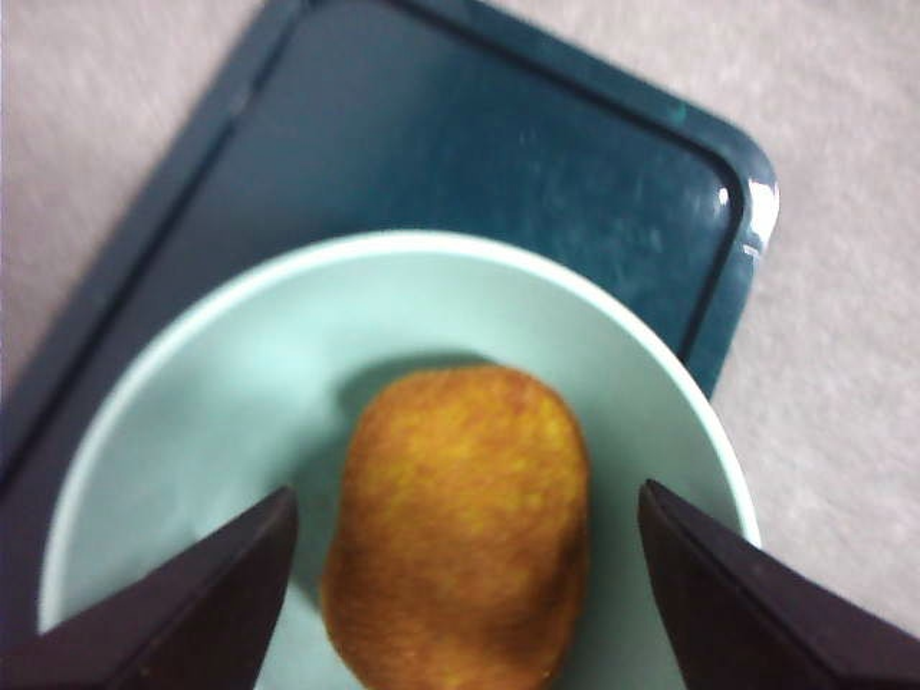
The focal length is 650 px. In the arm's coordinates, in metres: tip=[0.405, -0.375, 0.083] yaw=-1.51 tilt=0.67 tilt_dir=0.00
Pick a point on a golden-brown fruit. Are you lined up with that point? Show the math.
Golden-brown fruit: at (460, 525)
Where the gripper would land if lowered vertically: (476, 502)
Error right in the picture ~ -0.003 m
Error up in the picture ~ -0.005 m
Picture right, in the arm's axes = (cos(yaw), sin(yaw)) = (cos(-1.51), sin(-1.51)) = (0.061, -0.998)
Picture up, in the arm's axes = (-sin(yaw), cos(yaw)) = (0.998, 0.061)
Move = error right * picture right + error up * picture up = -0.003 * (0.061, -0.998) + (-0.005) * (0.998, 0.061) = (-0.005, 0.003) m
Target = tip + move = (0.405, -0.375) + (-0.005, 0.003) = (0.400, -0.372) m
Distance to move = sqrt((-0.005)**2 + 0.003**2) = 0.006 m
Lined up (within 0.02 m)? 0.006 < 0.02, so yes
